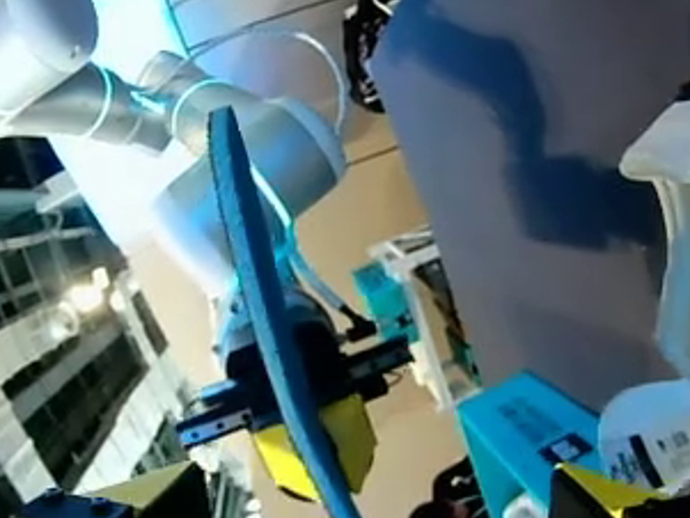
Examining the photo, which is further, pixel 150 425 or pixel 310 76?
pixel 150 425

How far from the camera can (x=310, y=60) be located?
208.7 centimetres

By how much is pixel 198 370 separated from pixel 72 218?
4813mm

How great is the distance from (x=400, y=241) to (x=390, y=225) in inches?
7.45

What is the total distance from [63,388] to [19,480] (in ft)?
5.145

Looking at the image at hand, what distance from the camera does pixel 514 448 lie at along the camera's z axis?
0.569m

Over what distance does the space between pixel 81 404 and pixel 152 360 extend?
1.500 meters

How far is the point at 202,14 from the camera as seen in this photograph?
184.1 cm

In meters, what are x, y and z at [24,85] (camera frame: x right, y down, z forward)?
(-0.257, -0.141, 0.308)

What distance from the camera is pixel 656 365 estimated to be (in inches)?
15.32

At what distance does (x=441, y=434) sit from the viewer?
100.90 inches

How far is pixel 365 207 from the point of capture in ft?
7.963

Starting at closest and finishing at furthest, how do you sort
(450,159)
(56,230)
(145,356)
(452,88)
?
(452,88)
(450,159)
(56,230)
(145,356)

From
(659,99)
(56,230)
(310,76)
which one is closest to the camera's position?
(659,99)

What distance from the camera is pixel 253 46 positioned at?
202.2 centimetres

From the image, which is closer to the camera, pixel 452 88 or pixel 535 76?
pixel 535 76

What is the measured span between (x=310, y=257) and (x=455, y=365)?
0.898 meters

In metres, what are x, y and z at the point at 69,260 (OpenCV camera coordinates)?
(-3.825, -0.036, 5.977)

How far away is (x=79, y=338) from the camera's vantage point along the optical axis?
18.660ft

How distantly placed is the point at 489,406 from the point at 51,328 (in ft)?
19.092

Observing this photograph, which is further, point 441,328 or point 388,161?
point 388,161

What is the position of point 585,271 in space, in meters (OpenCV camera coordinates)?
(0.258, 0.011, 0.478)

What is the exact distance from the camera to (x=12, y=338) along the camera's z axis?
423.0 cm
